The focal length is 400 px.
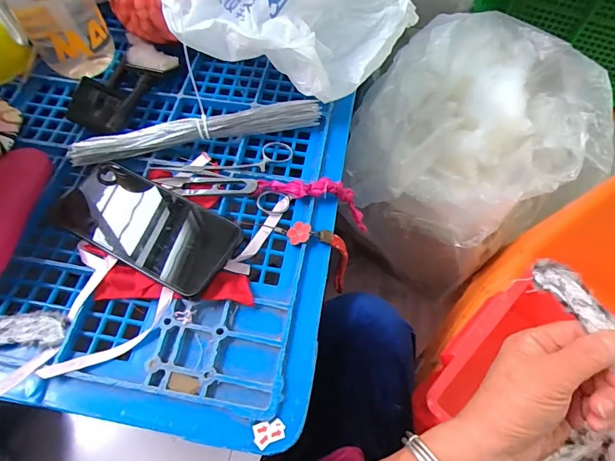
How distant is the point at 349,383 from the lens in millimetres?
360

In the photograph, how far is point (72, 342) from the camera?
1.078ft

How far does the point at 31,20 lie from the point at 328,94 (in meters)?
0.31

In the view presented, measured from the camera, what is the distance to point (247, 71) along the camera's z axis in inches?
19.18

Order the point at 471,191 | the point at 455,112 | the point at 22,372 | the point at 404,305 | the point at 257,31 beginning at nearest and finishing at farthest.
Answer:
1. the point at 22,372
2. the point at 257,31
3. the point at 471,191
4. the point at 455,112
5. the point at 404,305

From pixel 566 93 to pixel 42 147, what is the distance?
77.7cm

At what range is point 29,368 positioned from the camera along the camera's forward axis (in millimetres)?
308

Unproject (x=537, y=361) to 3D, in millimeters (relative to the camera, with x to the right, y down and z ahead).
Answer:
(164, 93, 287)

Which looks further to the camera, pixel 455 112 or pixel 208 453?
pixel 208 453

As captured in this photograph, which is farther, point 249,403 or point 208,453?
point 208,453

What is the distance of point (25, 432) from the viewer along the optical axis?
744 mm

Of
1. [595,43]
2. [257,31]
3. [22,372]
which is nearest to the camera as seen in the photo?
[22,372]

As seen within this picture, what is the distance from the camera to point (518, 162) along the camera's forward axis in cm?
63.7

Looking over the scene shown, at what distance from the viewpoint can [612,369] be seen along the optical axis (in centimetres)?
27.4

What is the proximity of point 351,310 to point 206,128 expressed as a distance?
233 mm

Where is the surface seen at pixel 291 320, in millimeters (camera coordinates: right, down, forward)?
(-13, 76, 342)

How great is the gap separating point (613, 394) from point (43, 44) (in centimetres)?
57.9

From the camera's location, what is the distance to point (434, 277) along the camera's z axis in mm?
682

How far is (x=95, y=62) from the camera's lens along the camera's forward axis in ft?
1.69

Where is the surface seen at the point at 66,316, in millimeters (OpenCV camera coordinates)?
(-202, 72, 339)

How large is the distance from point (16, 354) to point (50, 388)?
44 mm

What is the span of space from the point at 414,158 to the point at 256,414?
408mm

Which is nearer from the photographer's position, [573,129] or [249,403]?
[249,403]
